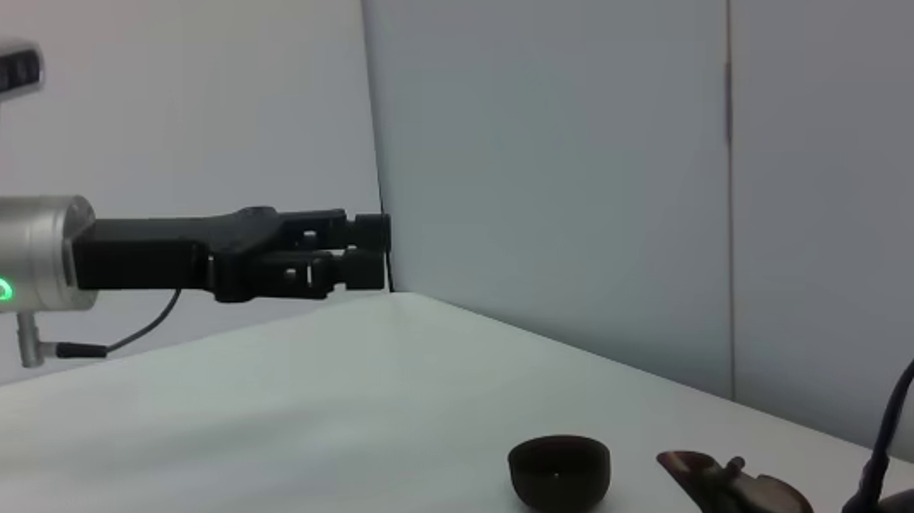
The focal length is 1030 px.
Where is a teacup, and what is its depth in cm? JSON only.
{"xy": [559, 474], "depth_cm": 50.9}
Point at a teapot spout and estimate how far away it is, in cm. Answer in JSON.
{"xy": [732, 500], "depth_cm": 34.0}
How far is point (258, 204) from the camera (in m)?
0.912
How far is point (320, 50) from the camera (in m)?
0.907
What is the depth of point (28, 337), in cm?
57.1
